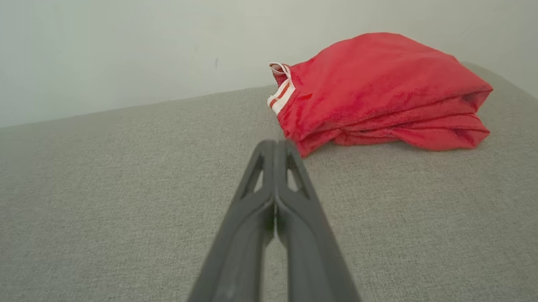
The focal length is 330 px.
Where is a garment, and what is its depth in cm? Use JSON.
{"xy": [380, 92], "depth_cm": 30.6}
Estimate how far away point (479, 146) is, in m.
0.31
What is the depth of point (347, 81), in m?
0.31
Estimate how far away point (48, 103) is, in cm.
65.6
